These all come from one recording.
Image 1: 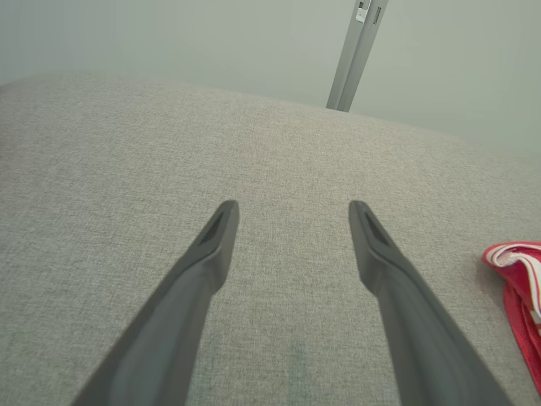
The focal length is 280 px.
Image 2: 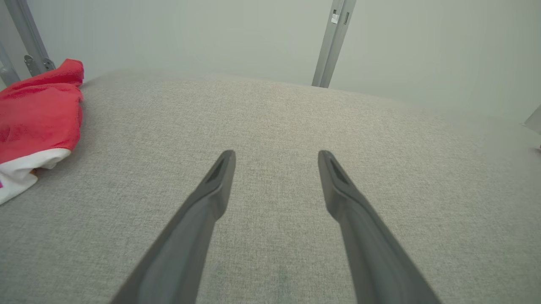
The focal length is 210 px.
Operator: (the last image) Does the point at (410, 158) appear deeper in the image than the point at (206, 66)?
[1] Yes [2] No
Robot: 2
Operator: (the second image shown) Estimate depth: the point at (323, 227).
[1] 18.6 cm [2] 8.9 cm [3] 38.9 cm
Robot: 1
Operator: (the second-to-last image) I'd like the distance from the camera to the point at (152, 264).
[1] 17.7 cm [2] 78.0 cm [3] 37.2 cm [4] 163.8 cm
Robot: 1
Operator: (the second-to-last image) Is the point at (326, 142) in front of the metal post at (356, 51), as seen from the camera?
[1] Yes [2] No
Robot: 1
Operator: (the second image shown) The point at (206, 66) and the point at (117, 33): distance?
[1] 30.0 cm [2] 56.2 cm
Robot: 1
